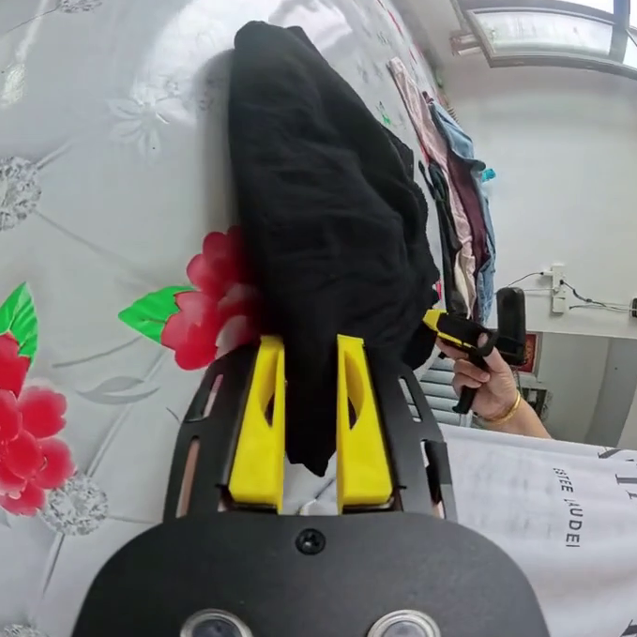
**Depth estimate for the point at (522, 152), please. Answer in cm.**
135.3 centimeters

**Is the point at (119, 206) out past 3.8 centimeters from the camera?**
yes

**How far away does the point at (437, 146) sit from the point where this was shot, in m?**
0.667 meters

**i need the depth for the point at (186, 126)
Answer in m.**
0.104 meters

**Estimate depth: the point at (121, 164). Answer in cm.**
8.1 centimeters

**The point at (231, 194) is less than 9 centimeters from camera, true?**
no

